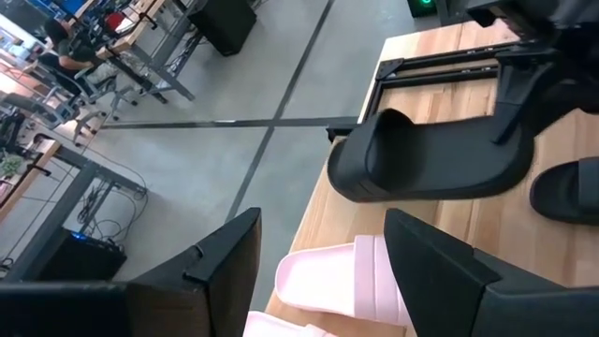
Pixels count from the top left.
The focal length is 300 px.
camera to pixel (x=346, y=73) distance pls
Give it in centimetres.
226.1 cm

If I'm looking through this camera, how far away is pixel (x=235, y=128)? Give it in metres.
2.661 m

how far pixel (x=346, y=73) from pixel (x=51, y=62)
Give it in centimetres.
358.0 cm

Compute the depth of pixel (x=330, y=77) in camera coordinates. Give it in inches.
92.0 in

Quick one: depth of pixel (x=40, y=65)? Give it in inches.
139.2 in

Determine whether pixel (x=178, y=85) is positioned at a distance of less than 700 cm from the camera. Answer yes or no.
Yes

